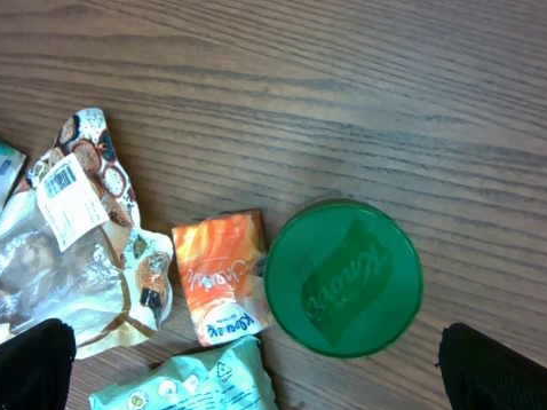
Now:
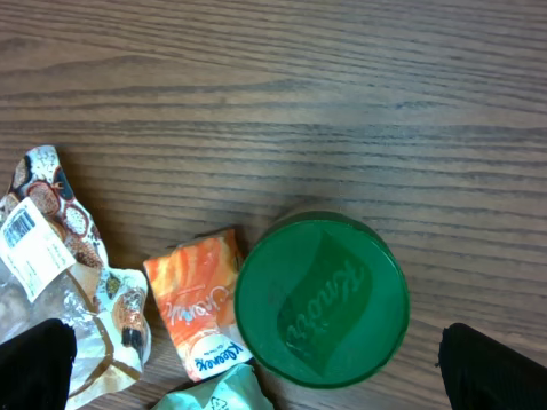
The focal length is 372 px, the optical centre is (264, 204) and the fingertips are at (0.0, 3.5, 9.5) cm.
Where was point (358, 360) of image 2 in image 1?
[370, 334]
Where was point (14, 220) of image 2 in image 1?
[56, 173]
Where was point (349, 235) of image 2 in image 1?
[378, 222]
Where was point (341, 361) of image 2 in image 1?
[354, 334]
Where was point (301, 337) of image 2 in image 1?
[320, 308]
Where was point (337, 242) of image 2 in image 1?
[365, 226]
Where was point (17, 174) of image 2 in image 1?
[65, 131]
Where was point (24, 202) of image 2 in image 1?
[69, 157]
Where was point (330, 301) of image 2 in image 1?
[352, 278]
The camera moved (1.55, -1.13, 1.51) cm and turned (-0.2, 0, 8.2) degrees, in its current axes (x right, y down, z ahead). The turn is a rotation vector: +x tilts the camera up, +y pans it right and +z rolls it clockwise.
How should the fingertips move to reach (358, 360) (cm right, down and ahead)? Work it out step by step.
Same point in image 1: (370, 334)
Lens distortion: small
Corrected for the turn = (370, 334) rotated by (0.2, 0, -8.2) degrees = (387, 316)
Shift in y = 316 - 360 = -44 px
Pixels from centre = 316 - 204 = 112 px
Depth = (focal length * move down - pixels from centre * move ahead) / shift = (372 * (-1.13) - 112 * 1.51) / (-44) = (-420.36 - 169.12) / (-44) = -589.48 / (-44) = 13.4 cm
Right of the camera = (x - centre x) * depth / focal length = (358 - 264) * 13.4 / 372 = 3.4 cm
Down from the camera = (y - centre y) * depth / focal length = (360 - 204) * 13.4 / 372 = 5.6 cm
Offset = (right, down, depth) - fingertips = (3.4, 5.6, 13.4) - (0.0, 3.5, 9.5) = (3.4, 2.1, 3.9) cm
Between the fingers? no
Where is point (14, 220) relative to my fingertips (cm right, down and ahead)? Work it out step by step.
Same point in image 1: (56, 173)
Lens distortion: small
Corrected for the turn = (56, 173) rotated by (0.2, 0, -8.2) degrees = (54, 202)
Shift in x = 54 - 14 = 40 px
Pixels from centre = 54 - 264 = -210 px
Depth = (focal length * move right - pixels from centre * move ahead) / shift = (372 * 1.55 - (-210) * 1.51) / 40 = (576.6 - (-317.1)) / 40 = 893.7 / 40 = 22.3 cm
Right of the camera: about -15.1 cm
Down from the camera: about 1.0 cm
Offset = (right, down, depth) - fingertips = (-15.1, 1.0, 22.3) - (0.0, 3.5, 9.5) = (-15.1, -2.5, 12.8) cm
Between the fingers? no
